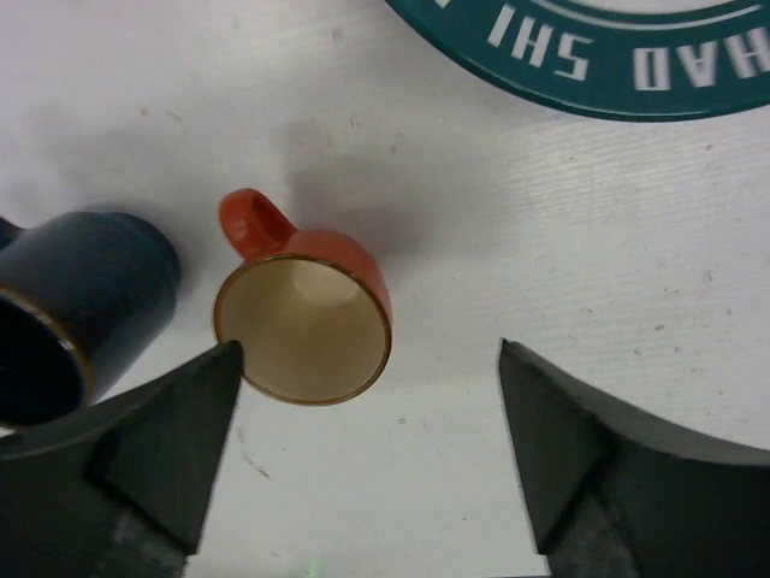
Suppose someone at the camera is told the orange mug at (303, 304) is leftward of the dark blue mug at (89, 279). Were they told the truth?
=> no
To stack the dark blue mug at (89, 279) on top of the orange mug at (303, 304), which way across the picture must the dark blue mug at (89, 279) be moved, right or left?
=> right
